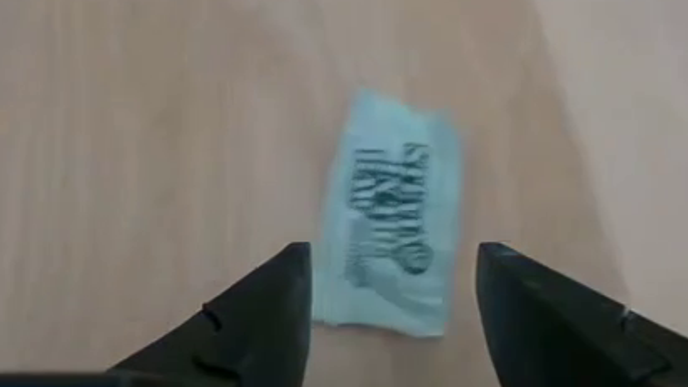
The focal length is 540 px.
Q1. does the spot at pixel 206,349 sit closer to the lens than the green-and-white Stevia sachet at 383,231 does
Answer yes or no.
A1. yes

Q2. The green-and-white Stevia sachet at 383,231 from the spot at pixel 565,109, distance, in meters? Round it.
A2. ~0.07 m

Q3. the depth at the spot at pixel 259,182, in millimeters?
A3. ~131 mm

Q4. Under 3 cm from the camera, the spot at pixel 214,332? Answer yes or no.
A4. no

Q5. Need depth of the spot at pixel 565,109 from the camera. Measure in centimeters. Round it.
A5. ~15 cm

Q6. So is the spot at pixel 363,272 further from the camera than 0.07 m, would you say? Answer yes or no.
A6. yes

